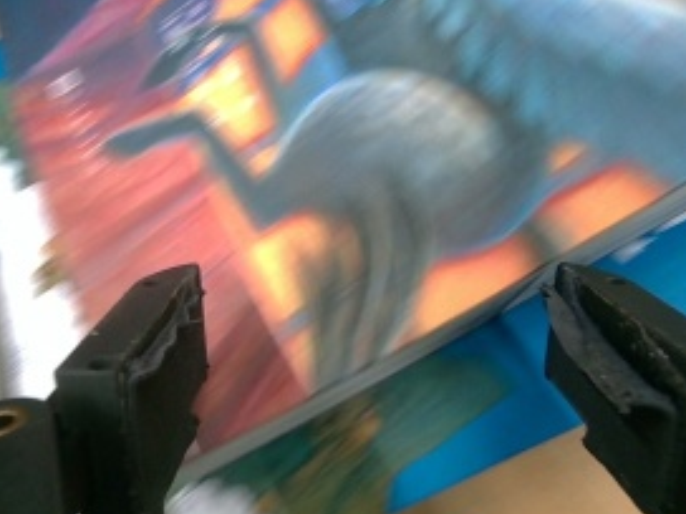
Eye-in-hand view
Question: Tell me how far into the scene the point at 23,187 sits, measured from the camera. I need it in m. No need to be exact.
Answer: 0.14 m

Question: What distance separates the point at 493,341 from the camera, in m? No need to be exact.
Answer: 0.12 m

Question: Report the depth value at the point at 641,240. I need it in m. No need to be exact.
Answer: 0.11 m

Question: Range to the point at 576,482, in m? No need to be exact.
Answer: 0.13 m

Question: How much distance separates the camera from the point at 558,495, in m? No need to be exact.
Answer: 0.13 m

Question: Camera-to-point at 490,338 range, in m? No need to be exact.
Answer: 0.12 m

